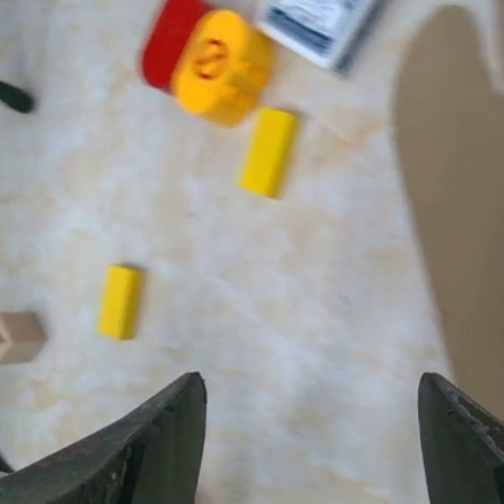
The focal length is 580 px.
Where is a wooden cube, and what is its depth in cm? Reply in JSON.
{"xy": [15, 335], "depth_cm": 44.1}
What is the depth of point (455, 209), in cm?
30.0
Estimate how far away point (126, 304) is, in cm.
40.4
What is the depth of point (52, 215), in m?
0.459
